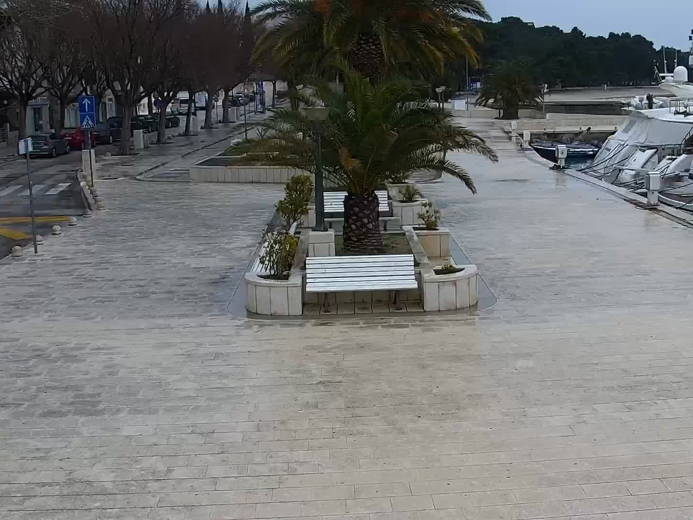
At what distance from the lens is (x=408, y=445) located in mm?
7375

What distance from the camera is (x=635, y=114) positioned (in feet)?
135

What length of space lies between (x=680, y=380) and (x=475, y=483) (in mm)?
3244

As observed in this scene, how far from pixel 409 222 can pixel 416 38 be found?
19.4ft

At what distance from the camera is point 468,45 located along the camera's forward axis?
23.0 metres

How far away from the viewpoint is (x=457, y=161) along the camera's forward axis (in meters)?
36.0

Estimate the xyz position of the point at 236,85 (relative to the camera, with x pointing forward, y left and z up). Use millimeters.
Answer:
(62412, 7376, 11715)

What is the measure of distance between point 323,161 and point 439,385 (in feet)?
16.9

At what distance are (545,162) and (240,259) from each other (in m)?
21.0

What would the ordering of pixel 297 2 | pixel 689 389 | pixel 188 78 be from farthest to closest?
pixel 188 78 → pixel 297 2 → pixel 689 389

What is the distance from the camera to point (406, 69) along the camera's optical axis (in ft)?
93.4

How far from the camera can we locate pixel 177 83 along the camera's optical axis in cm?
5125

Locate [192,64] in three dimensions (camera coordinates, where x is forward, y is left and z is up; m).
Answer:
(49.87, 8.23, 10.48)

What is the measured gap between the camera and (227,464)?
279 inches

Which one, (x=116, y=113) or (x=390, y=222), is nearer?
(x=390, y=222)

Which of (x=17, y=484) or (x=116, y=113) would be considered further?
(x=116, y=113)

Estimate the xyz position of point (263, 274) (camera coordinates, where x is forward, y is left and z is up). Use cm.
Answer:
(1246, 111, -19)

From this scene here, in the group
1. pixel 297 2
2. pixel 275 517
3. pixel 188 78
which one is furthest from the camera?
pixel 188 78

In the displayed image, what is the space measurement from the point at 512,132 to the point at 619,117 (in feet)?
62.8

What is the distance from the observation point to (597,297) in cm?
1256

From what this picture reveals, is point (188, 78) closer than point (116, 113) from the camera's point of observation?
Yes

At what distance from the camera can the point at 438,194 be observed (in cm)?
2547

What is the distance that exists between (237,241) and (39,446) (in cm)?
1041
